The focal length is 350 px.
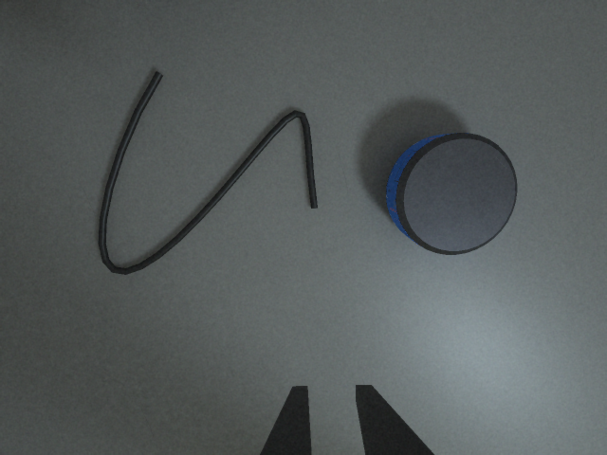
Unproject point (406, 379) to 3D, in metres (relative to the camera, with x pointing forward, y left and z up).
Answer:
(0.311, -0.090, -0.133)

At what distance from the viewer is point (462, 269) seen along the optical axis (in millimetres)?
291

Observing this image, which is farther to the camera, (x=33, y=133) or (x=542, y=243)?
(x=542, y=243)

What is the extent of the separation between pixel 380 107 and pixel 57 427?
0.379 meters

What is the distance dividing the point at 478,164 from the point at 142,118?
9.32 inches

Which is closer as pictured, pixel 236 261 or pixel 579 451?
pixel 236 261

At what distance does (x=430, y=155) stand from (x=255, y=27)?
0.489 feet

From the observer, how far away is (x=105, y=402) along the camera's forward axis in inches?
11.97

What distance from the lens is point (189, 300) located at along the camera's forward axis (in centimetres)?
28.7

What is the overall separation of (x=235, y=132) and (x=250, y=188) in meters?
0.042

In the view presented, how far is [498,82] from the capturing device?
10.26 inches

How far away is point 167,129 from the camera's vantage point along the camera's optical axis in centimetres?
25.9

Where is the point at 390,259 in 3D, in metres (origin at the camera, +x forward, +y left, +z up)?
(0.286, -0.070, -0.026)

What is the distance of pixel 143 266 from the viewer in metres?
0.275

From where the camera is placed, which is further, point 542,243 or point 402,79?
point 542,243

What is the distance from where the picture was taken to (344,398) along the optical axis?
12.29 inches

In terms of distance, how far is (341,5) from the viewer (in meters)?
0.246
